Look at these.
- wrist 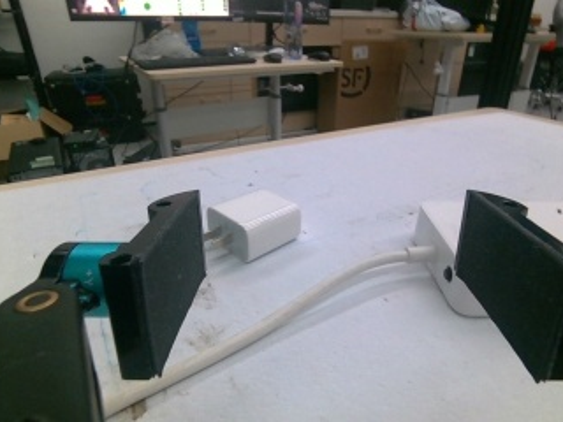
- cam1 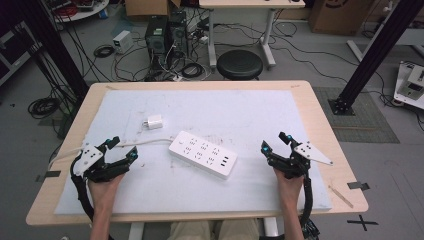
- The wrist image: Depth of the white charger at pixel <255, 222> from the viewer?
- 0.8 feet.
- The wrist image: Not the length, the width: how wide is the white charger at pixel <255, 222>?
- 0.2 feet.
